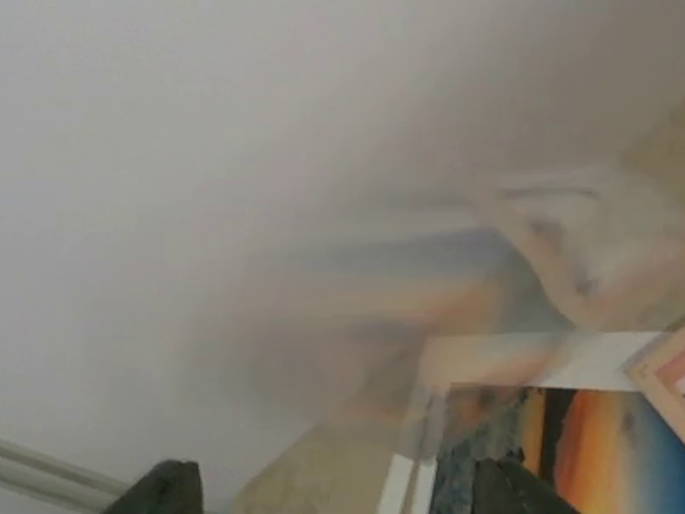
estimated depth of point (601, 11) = 0.540 meters
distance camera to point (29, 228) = 0.505 meters
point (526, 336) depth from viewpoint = 0.595 meters
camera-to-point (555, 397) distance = 0.545 meters
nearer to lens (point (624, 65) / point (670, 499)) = point (670, 499)
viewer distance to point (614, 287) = 0.560 meters
